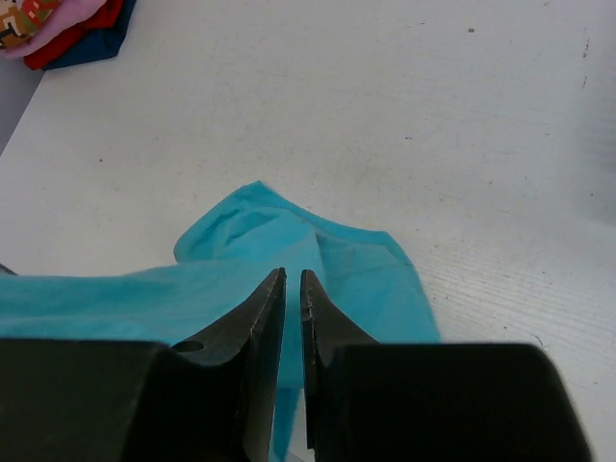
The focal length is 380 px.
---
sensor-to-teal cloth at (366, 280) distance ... 37 cm
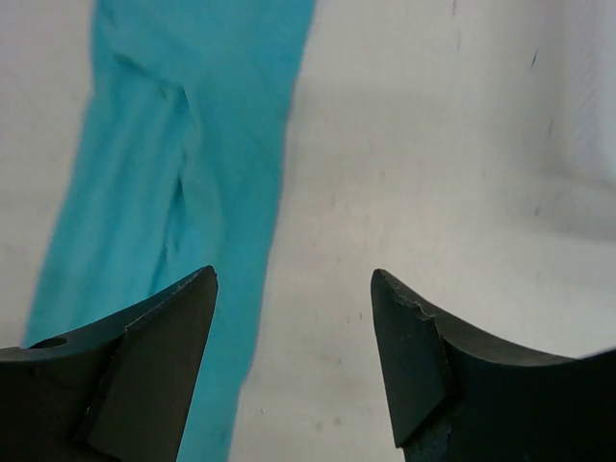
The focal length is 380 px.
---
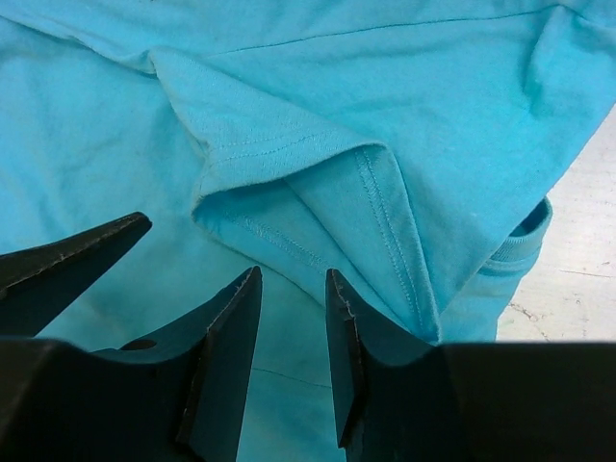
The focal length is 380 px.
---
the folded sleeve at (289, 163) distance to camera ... 16 cm
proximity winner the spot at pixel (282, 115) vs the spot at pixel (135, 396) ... the spot at pixel (135, 396)
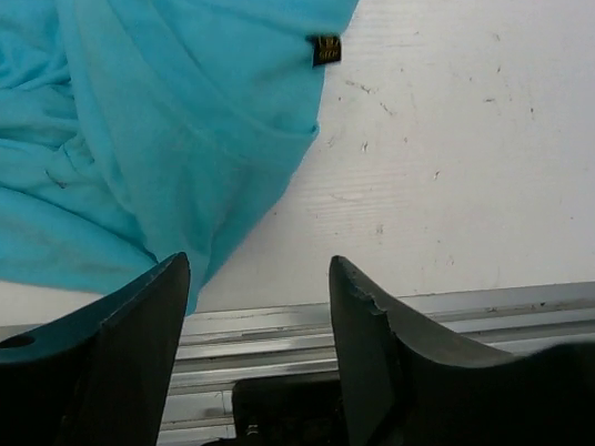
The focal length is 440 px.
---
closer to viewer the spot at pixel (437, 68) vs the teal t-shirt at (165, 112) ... the teal t-shirt at (165, 112)
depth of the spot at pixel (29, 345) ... 7 cm
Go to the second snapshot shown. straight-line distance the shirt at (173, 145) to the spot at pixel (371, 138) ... 16 cm
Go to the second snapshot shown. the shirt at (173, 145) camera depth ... 32 cm
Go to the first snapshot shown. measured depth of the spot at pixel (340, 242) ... 39 cm
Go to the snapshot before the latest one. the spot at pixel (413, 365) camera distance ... 4 cm
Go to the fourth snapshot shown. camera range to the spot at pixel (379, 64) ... 27 cm
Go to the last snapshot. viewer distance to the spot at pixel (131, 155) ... 21 cm
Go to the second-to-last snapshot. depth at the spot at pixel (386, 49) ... 17 cm
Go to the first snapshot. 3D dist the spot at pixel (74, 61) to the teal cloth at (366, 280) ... 64 cm
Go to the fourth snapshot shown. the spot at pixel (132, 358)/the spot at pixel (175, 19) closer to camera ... the spot at pixel (132, 358)
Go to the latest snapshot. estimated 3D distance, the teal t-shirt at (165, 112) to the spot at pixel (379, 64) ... 13 cm
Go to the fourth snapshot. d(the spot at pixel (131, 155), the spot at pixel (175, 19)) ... 7 cm
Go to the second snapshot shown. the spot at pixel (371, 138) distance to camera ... 31 cm
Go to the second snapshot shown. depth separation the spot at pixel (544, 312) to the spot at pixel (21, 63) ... 5 cm
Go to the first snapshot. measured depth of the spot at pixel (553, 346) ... 31 cm
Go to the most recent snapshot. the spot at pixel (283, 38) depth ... 23 cm
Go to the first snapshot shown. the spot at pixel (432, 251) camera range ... 36 cm
